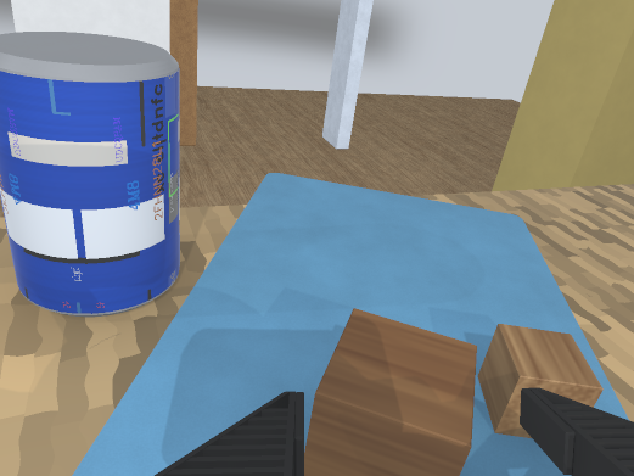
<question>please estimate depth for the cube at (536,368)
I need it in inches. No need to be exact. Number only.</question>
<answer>7</answer>
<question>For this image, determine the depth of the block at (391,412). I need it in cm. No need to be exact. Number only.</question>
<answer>14</answer>
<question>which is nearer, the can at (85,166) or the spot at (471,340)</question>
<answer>can at (85,166)</answer>
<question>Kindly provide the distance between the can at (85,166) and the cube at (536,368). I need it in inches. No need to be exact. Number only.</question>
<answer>7</answer>
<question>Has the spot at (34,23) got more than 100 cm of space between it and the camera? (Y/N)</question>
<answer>Y.</answer>
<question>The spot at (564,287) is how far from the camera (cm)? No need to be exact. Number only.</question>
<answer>30</answer>
